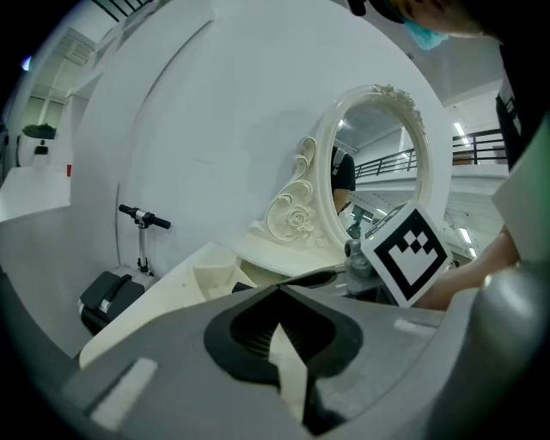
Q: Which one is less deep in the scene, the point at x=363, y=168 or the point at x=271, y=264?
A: That's the point at x=271, y=264.
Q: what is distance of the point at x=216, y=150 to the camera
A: Approximately 37.0 cm.
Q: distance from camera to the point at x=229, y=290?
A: Maybe 24.9 cm.
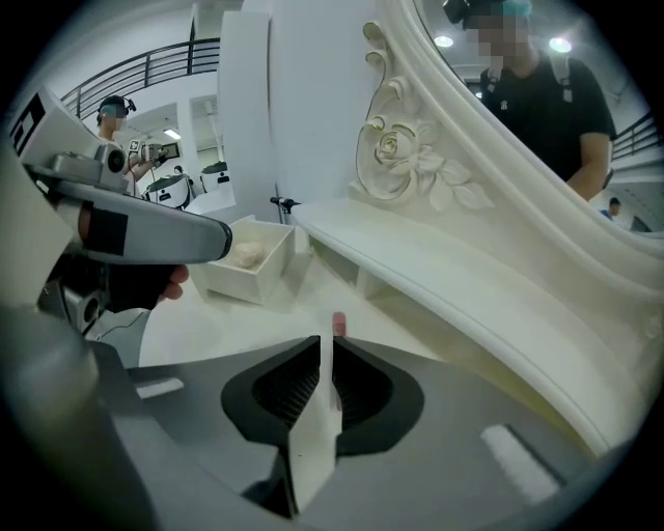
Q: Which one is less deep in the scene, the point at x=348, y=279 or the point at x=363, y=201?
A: That's the point at x=348, y=279.
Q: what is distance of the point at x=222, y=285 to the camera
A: Approximately 18.8 cm.
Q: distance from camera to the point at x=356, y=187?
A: Maybe 27.6 cm.
